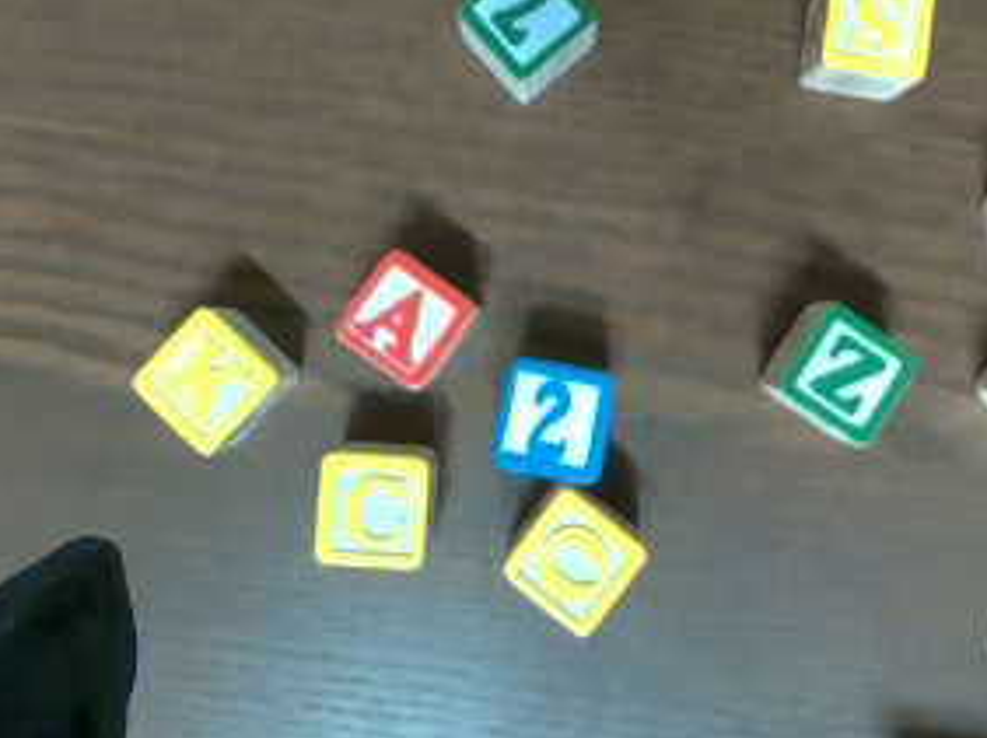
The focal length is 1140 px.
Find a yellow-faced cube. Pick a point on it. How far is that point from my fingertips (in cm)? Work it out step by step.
Where the fingertips would meet: pixel (542, 606), depth ~ 9.5 cm
Yellow-faced cube: pixel (582, 554), depth ~ 30.9 cm
Ahead = object depth - fingertip depth = 30.9 - 9.5 = 21.4 cm
Right of the fingertips ~ 0.9 cm
Down from the fingertips ~ 6.2 cm
Straight-line distance = sqrt(ahead**2 + right**2 + down**2) = sqrt(21.4**2 + 0.9**2 + 6.2**2) = 22.3 cm
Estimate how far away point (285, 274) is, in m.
0.347
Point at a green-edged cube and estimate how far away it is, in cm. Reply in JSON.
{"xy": [526, 12], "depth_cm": 32.6}
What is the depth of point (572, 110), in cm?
35.4
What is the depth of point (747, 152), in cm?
35.3
